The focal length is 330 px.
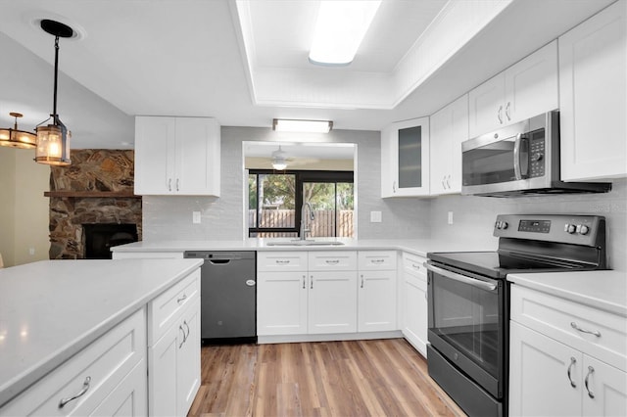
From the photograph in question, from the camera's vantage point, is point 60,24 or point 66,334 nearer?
point 66,334

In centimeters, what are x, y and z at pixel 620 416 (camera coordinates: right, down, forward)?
(99, 67, 106)

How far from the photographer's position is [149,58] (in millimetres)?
1949

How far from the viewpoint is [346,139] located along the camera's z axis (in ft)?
11.5

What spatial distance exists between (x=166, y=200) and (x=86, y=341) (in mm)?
2714

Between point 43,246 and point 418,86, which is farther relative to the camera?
point 43,246

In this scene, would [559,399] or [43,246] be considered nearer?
[559,399]

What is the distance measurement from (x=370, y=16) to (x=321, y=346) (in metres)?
2.51

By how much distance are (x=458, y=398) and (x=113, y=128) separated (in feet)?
16.0

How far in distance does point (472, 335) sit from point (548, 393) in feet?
1.57

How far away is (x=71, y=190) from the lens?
590 cm

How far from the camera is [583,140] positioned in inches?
58.5

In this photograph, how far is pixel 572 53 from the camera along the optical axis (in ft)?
5.04

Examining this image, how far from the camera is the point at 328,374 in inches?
92.5

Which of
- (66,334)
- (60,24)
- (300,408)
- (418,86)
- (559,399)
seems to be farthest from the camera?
(418,86)

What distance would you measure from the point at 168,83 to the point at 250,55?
62cm

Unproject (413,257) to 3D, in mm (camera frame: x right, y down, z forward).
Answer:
(821, 405, 2686)

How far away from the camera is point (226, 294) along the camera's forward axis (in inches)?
112

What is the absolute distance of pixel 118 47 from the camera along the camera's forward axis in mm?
1812

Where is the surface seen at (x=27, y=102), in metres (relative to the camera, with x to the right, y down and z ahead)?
(-2.97, -1.11, 3.42)

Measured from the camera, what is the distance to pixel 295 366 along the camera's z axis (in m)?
2.48

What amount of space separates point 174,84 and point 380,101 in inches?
63.6

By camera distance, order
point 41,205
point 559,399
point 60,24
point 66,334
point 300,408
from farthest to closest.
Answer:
point 41,205 > point 300,408 > point 60,24 > point 559,399 > point 66,334
